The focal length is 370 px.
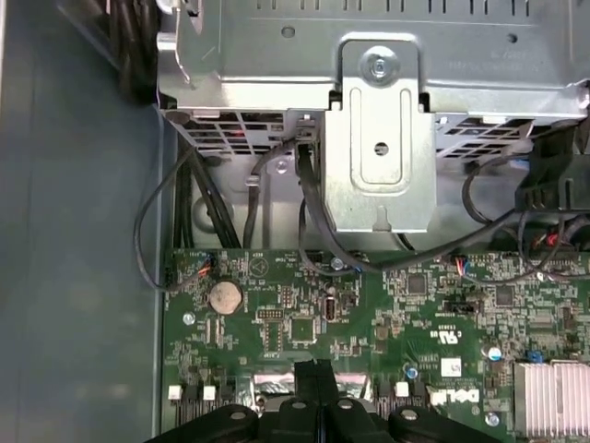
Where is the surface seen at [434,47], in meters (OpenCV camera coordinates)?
(0.062, -0.078, 0.160)

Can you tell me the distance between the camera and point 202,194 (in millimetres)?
245

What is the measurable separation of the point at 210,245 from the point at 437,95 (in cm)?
16.7

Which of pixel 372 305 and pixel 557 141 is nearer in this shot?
pixel 557 141

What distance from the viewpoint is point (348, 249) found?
248 mm

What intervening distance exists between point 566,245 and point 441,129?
130 millimetres

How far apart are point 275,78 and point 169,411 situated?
20.4 cm

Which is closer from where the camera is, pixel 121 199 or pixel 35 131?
pixel 35 131

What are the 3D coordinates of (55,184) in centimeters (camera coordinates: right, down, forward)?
(-8.0, -1.4, 12.2)

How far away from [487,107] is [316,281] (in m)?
0.135

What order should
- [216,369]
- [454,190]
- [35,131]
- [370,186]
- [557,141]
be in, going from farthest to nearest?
[454,190] > [216,369] > [557,141] > [370,186] > [35,131]

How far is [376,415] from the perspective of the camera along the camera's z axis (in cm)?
10.3

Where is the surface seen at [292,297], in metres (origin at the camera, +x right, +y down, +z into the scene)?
(0.000, 0.046, 0.235)

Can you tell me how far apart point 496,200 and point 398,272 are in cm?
9.0

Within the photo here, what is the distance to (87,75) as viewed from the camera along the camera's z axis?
0.142m

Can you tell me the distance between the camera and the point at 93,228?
150 millimetres

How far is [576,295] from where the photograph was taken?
238 millimetres

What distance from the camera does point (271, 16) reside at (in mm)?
158

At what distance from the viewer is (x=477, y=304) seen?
236 millimetres

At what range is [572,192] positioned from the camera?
16.5cm

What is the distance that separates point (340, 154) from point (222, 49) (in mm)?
69

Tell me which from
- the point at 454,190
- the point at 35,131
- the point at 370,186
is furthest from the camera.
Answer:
the point at 454,190

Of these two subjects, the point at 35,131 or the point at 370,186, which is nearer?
the point at 35,131
